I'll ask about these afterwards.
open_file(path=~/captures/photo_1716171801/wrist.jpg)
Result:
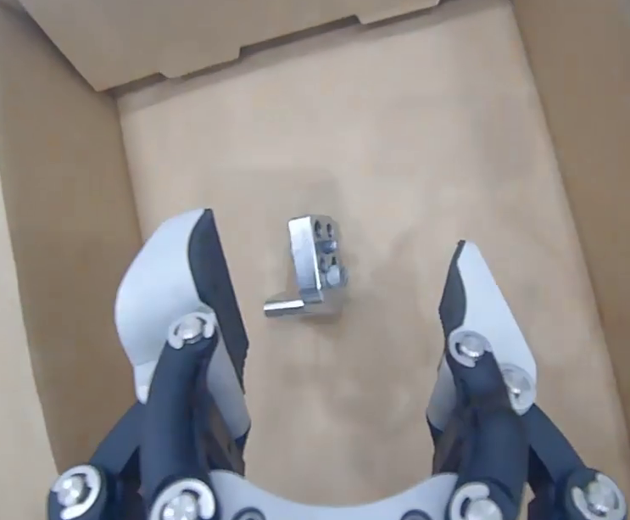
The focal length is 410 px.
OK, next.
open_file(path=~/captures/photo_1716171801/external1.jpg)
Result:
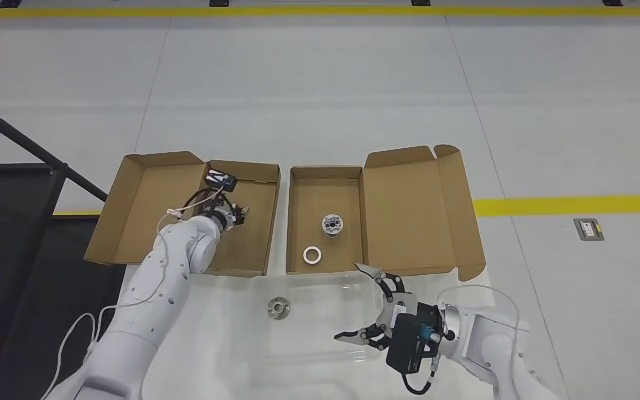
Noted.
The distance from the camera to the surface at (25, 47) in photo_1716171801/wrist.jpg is 0.142 metres.
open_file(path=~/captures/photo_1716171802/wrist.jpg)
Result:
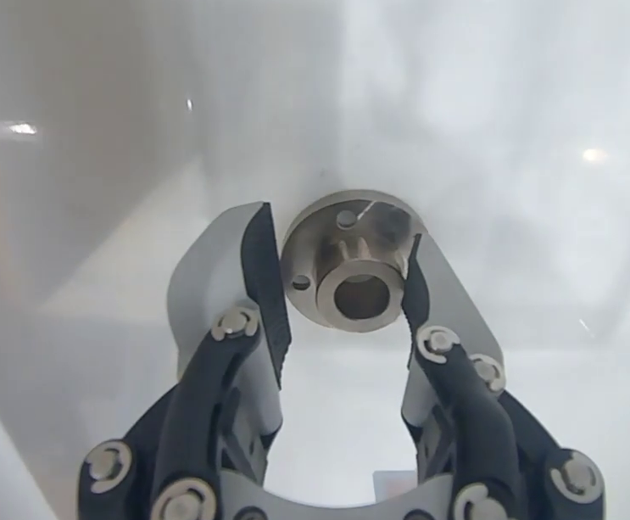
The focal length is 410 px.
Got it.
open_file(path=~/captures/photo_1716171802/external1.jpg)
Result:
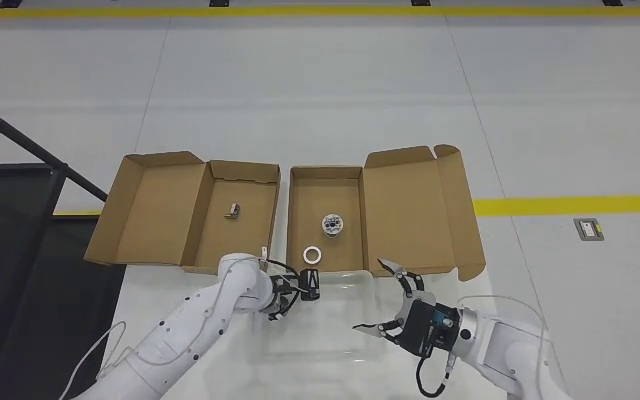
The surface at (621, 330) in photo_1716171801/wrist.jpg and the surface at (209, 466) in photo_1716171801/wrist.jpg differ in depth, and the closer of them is the surface at (209, 466) in photo_1716171801/wrist.jpg.
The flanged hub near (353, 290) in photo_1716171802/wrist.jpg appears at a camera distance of 0.137 metres.
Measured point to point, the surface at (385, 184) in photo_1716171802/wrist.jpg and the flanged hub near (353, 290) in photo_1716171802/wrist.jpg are 0.037 metres apart.
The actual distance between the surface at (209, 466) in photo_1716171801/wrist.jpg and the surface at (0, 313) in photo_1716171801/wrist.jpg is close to 0.100 metres.
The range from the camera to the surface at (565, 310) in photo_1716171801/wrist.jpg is 0.166 metres.
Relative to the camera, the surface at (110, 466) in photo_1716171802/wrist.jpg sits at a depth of 0.073 metres.
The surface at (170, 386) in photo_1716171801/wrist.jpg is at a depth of 0.080 metres.
